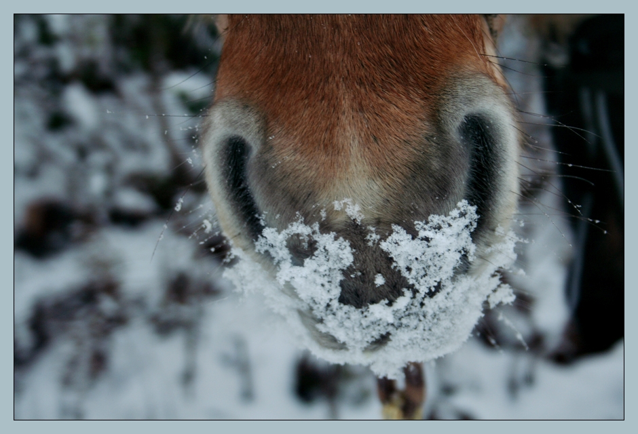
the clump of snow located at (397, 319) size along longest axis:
110 millimeters
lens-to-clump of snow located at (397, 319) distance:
217 millimeters
